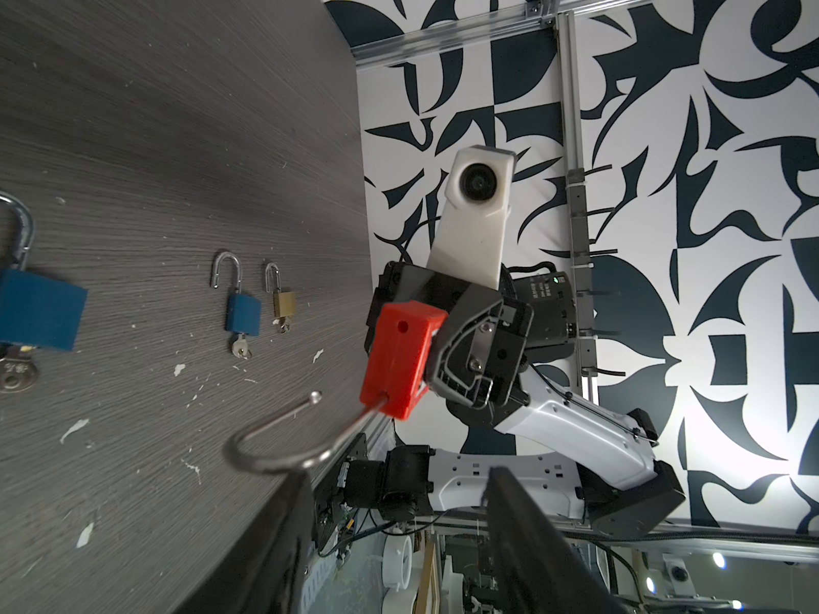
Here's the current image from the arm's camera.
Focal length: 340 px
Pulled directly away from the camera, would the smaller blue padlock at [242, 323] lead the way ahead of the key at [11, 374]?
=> yes
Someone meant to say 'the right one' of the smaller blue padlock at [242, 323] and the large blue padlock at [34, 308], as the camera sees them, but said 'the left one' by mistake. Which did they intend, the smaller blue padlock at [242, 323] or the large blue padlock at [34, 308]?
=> the smaller blue padlock
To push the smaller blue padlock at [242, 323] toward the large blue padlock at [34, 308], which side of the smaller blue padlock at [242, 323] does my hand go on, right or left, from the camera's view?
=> right
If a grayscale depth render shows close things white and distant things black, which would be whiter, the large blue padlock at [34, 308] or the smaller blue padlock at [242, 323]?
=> the large blue padlock
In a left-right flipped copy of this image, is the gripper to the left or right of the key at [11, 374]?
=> left
